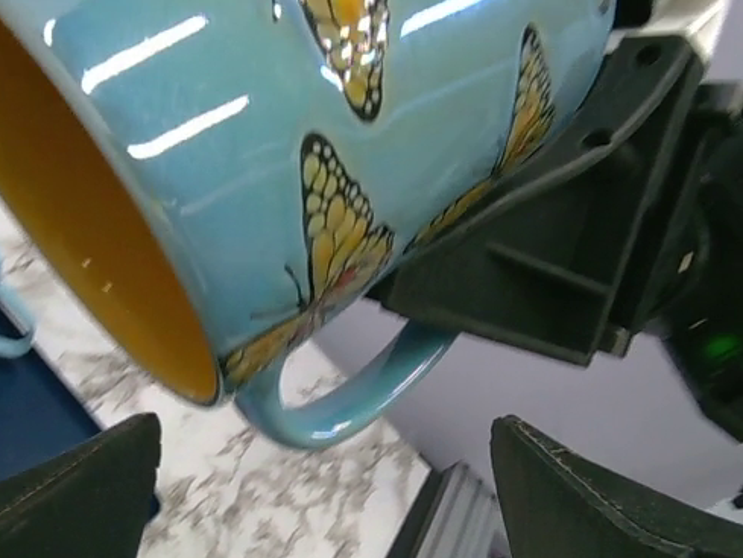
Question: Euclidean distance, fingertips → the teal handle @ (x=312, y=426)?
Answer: 0.5 centimeters

